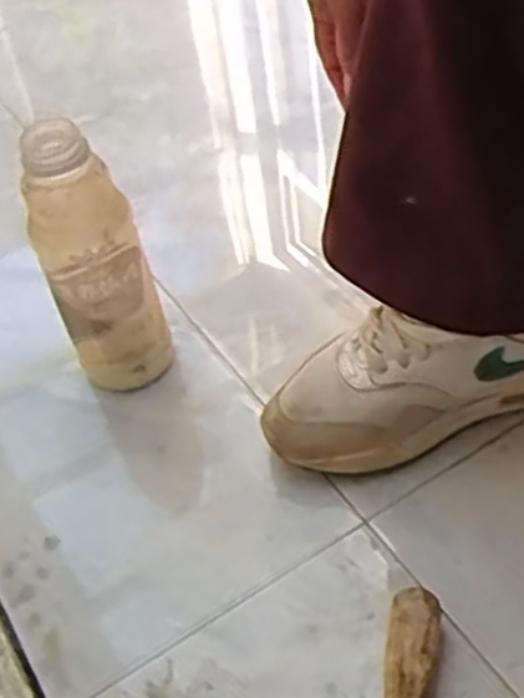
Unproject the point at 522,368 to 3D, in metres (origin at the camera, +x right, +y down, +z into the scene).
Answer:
(0.161, 0.012, 0.543)

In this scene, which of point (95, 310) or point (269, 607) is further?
point (95, 310)

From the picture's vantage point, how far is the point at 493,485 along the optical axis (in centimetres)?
55.4

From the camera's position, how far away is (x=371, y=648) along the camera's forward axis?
488 mm

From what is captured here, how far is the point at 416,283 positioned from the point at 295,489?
0.517 ft

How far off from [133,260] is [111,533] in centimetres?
17.5

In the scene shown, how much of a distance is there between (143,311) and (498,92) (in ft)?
0.94

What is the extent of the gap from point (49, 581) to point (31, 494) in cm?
7.0

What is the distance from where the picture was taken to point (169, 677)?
493mm

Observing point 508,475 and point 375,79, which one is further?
point 508,475

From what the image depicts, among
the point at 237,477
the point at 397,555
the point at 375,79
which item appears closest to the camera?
the point at 375,79

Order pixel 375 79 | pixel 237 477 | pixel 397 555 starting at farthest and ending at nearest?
1. pixel 237 477
2. pixel 397 555
3. pixel 375 79

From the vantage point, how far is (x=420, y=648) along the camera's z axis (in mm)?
465

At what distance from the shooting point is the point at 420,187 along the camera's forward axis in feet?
1.56

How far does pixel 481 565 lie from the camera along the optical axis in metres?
0.52

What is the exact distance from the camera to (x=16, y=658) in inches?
19.74

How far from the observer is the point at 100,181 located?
53.9 centimetres

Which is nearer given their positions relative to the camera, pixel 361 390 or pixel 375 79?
pixel 375 79

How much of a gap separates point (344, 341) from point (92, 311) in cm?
16.5

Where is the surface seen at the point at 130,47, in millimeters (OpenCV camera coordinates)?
(-185, -424, 1280)

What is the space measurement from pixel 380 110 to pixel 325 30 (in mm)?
93

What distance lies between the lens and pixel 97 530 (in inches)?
22.29

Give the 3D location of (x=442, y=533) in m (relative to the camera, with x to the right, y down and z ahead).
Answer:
(0.110, 0.112, 0.533)
